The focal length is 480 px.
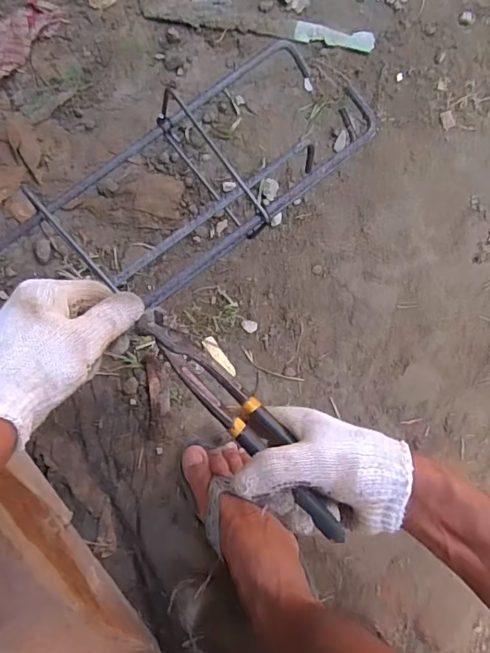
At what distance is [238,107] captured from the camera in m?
0.614

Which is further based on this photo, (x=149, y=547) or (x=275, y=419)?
(x=149, y=547)

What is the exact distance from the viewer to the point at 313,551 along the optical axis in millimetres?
593

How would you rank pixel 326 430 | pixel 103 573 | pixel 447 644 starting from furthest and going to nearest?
pixel 447 644 → pixel 103 573 → pixel 326 430

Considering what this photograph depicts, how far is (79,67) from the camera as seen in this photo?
23.29 inches

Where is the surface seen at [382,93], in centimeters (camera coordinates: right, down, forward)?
(18.5, -31.5, 65.0)

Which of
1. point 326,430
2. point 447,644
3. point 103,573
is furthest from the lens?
point 447,644

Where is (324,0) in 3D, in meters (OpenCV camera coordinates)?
(0.106, -0.435, 0.643)

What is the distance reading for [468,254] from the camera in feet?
2.129

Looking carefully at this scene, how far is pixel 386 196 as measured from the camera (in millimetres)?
645

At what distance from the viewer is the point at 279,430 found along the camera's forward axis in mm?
380

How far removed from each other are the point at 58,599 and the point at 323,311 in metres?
0.421

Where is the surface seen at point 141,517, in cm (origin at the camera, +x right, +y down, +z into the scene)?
(-12.3, 22.7, 57.2)

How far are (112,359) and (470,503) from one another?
1.361ft

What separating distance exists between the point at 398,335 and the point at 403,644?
15.29 inches

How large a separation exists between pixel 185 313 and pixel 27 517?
0.277 m

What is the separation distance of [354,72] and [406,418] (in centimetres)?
46.3

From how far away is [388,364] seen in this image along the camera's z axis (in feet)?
2.034

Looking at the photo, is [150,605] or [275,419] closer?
[275,419]

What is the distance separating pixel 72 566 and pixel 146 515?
0.108m

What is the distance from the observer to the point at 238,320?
0.600m

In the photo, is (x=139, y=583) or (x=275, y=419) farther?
(x=139, y=583)

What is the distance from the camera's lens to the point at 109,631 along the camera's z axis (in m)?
0.487
